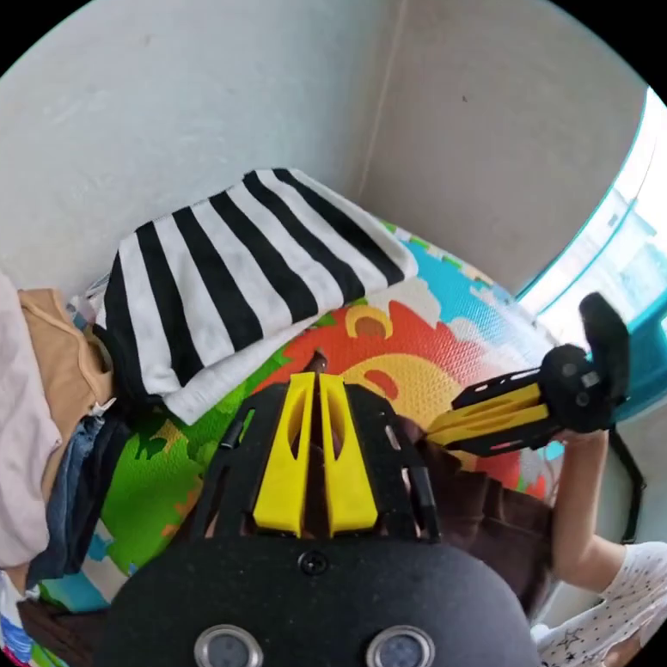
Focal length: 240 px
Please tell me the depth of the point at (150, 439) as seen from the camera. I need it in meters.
0.219 m

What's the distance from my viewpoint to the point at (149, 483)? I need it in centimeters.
18.9 cm

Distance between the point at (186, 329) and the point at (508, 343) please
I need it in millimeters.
481 mm

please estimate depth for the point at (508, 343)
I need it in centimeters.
36.7 cm

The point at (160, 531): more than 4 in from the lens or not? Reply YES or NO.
YES

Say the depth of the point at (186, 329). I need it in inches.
8.6 in

